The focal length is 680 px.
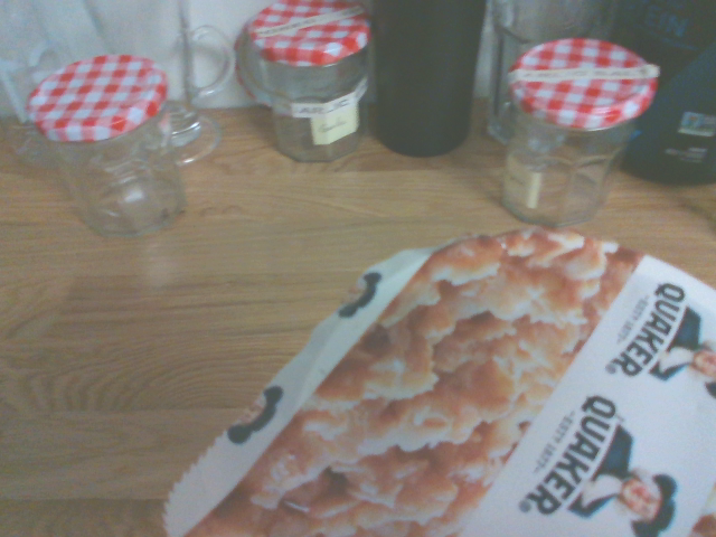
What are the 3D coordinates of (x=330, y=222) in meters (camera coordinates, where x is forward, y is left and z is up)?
(0.447, 0.019, 0.027)

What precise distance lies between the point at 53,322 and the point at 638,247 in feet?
1.163

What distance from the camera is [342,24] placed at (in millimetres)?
443

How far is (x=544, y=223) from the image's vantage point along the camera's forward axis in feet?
1.426

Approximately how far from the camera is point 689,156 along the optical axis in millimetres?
430

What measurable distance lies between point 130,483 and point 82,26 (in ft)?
1.040

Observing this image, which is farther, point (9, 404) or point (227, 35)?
point (227, 35)

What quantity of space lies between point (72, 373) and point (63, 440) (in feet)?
0.136

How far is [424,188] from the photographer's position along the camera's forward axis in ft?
1.522

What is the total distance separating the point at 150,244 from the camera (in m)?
0.442

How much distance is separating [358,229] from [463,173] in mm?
89

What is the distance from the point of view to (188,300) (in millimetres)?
409

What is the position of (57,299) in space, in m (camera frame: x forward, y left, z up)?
(0.415, 0.183, -0.023)

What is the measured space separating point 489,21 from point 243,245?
232 mm

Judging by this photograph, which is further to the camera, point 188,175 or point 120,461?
point 188,175

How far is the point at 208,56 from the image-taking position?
1.682 feet

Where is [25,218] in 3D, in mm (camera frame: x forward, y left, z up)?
(464, 226, 29)

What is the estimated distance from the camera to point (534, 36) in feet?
1.476

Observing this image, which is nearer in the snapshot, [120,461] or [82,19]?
[120,461]

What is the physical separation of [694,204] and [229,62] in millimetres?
338

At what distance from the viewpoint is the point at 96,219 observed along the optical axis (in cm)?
43.8
